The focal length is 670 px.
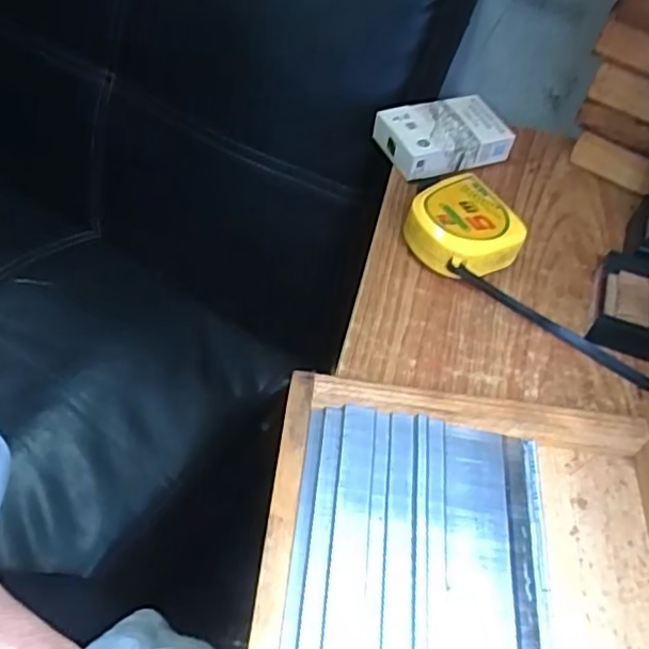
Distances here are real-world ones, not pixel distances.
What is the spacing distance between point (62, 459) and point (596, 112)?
600 mm

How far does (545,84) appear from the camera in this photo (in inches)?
27.57

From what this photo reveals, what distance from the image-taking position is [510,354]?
40.2 centimetres

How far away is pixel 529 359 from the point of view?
1.314 ft

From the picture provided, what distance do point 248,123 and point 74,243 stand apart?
282 millimetres

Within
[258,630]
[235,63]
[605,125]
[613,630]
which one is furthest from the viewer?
[235,63]

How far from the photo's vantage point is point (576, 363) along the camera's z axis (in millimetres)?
402

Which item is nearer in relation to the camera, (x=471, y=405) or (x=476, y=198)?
(x=471, y=405)

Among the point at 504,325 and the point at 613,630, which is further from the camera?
the point at 504,325

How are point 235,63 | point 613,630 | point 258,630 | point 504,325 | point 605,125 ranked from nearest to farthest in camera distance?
point 258,630 → point 613,630 → point 504,325 → point 605,125 → point 235,63

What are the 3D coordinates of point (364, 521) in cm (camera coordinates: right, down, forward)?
(1.9, 9.2, 31.4)

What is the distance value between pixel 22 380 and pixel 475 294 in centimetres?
55.1

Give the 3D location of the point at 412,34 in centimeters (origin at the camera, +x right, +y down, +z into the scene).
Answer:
(8.4, -27.6, 64.2)

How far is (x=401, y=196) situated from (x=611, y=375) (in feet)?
0.606

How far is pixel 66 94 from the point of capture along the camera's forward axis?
87.7 cm

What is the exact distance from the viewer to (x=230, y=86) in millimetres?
877

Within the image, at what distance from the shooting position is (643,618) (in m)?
0.308

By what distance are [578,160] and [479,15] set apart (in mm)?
246

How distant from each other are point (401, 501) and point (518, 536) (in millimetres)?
59

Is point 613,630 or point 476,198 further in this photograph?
point 476,198

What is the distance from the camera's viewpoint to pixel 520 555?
1.043 ft

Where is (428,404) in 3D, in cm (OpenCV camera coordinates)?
(5.4, 4.1, 34.7)

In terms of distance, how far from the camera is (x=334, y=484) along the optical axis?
12.69 inches
